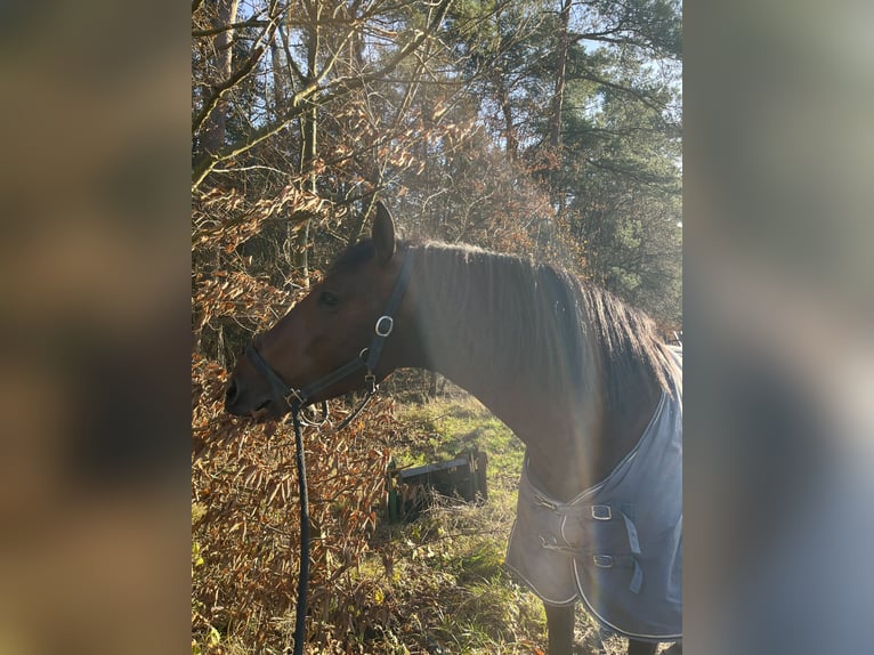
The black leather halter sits 177 cm from the camera.
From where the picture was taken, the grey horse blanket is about 173 cm away.
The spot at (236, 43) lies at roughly 169 cm from the camera.
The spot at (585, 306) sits 178 cm from the camera.
